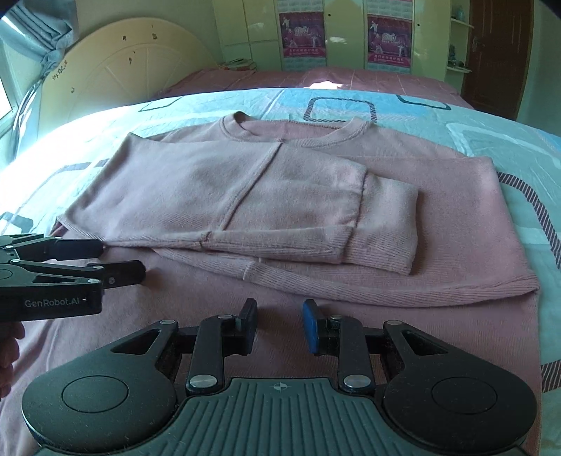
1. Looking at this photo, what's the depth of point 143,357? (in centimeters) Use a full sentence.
Relative to the camera, point 143,357 sits at a depth of 6.1cm.
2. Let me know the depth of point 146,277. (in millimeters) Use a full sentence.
Seen from the camera, point 146,277 lies at a depth of 185mm.
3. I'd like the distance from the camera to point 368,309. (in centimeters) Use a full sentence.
The range from the camera to point 368,309 is 15.4cm.
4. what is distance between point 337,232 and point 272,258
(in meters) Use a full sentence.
Going straight from point 337,232 to point 272,258 covers 0.049m.
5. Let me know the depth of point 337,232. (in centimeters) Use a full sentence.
From where the picture was taken, point 337,232 is about 17.9cm away.
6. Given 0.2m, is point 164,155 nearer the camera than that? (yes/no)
No
